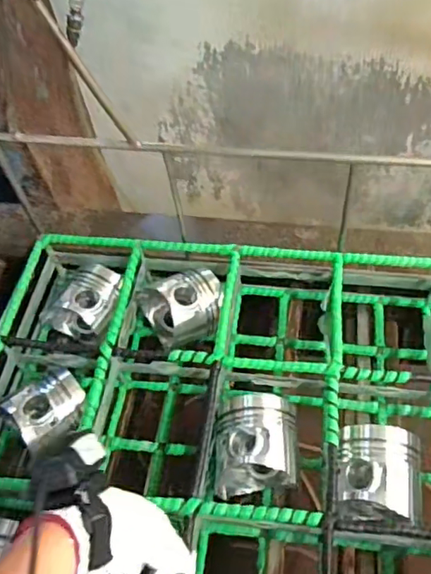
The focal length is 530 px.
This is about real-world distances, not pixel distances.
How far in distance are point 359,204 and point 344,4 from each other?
513mm

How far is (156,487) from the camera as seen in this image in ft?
2.065

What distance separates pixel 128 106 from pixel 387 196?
0.676 m

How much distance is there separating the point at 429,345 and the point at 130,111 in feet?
2.941

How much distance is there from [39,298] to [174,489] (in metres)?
0.309

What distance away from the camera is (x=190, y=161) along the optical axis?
1.323m

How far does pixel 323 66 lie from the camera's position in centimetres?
106.7

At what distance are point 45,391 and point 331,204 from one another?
3.050ft

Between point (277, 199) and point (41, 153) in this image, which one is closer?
point (41, 153)

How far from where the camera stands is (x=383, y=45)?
1006 mm

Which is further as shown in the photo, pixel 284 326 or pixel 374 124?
pixel 374 124

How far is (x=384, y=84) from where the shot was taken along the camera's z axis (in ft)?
3.517

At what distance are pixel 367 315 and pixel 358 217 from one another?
0.685 meters

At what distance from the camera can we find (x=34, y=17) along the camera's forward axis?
764mm

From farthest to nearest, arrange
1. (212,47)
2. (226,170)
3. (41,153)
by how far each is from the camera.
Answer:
1. (226,170)
2. (212,47)
3. (41,153)

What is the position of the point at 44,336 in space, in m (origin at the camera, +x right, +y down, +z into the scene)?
(-0.234, 0.067, 0.754)

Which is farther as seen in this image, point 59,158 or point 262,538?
point 59,158

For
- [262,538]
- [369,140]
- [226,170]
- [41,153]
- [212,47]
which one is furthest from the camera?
[226,170]

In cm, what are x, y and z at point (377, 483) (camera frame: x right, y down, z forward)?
(15.9, 19.2, 52.4)

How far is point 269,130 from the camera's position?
1221 millimetres

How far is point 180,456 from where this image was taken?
0.640m

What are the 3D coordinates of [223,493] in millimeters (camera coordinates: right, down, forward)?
(10, 215, 568)

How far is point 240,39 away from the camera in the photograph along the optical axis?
1.042 meters
